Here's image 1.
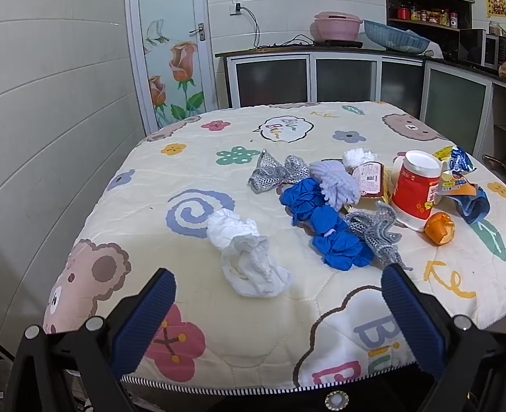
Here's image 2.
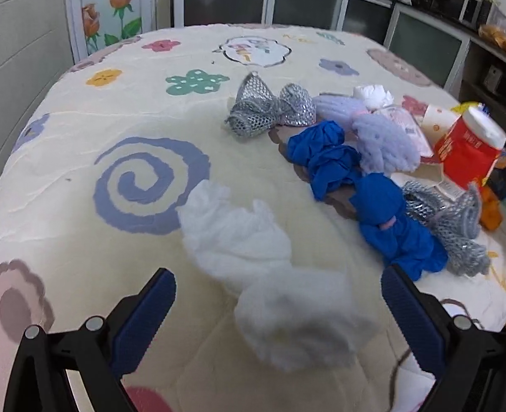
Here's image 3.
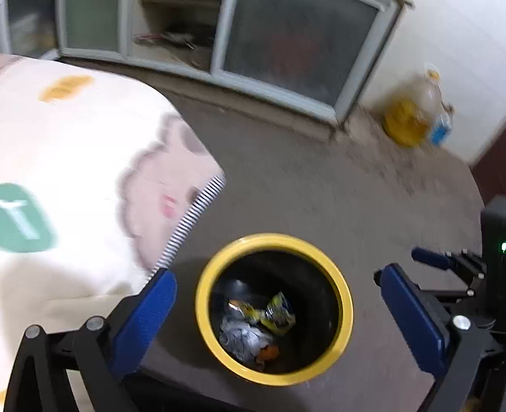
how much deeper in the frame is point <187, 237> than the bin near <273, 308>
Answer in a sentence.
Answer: Measured from the camera, point <187, 237> sits behind the bin near <273, 308> by 17.0 cm.
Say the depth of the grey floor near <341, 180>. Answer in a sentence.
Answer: The grey floor near <341, 180> lies at roughly 100.2 cm from the camera.
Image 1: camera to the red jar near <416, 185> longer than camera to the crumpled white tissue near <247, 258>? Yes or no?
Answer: Yes.
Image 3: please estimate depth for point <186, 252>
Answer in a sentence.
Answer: The distance between the camera and point <186, 252> comes out to 71.4 cm.
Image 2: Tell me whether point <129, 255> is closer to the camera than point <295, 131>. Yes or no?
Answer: Yes.
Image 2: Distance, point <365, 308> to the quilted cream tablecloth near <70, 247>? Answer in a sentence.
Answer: A straight line from point <365, 308> to the quilted cream tablecloth near <70, 247> would be 21.1 cm long.
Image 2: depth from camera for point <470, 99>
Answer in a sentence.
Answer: Seen from the camera, point <470, 99> lies at a depth of 108.5 cm.
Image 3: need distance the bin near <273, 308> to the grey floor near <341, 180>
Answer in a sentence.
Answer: The grey floor near <341, 180> lies at a distance from the bin near <273, 308> of about 63.5 cm.
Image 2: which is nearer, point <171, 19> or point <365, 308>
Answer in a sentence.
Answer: Comparing how far point <171, 19> and point <365, 308> are from the camera, the nearer is point <365, 308>.
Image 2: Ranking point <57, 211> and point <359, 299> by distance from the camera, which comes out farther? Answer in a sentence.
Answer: From the camera's viewpoint, the farther of point <57, 211> and point <359, 299> is point <57, 211>.
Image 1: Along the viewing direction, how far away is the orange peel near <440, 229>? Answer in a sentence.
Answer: The distance between the lens and the orange peel near <440, 229> is 25.5 cm.
